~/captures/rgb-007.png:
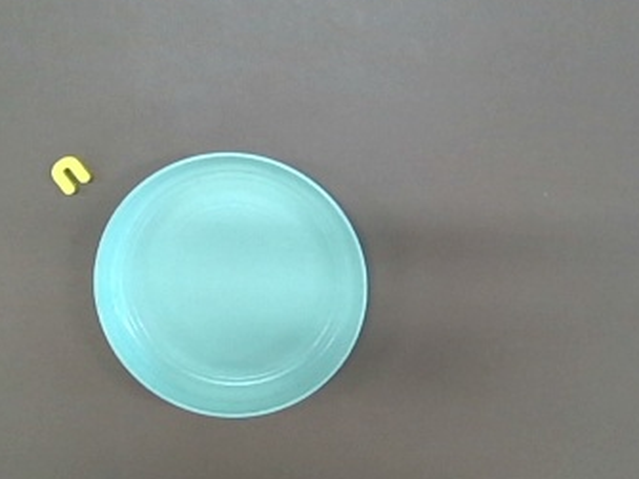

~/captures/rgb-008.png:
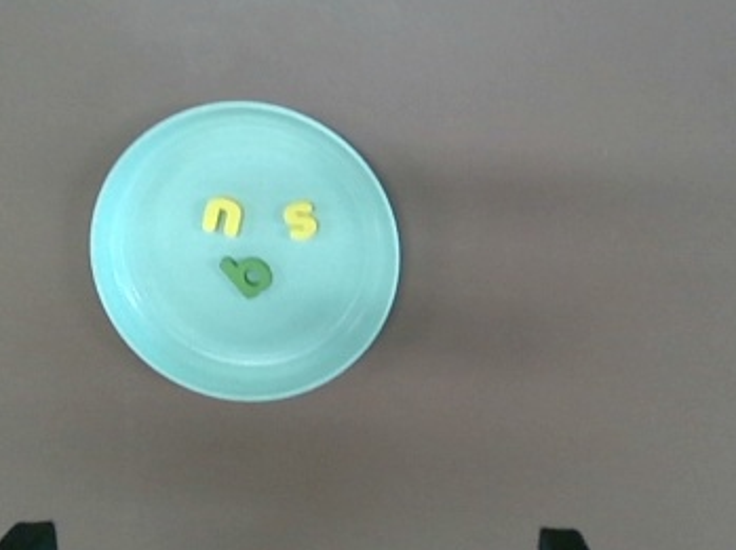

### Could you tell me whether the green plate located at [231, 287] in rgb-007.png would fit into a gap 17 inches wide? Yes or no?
yes

